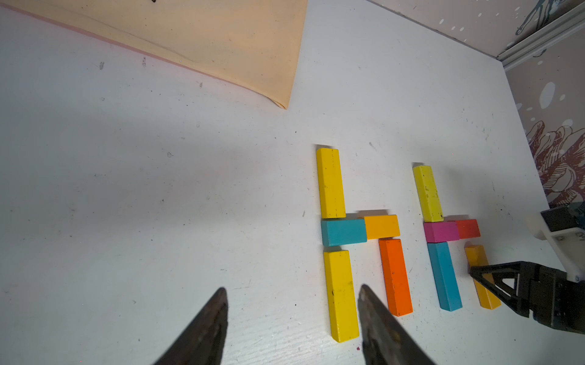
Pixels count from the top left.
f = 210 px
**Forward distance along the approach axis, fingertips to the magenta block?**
Approximately 7.7 inches.

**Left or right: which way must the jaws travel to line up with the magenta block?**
Right.

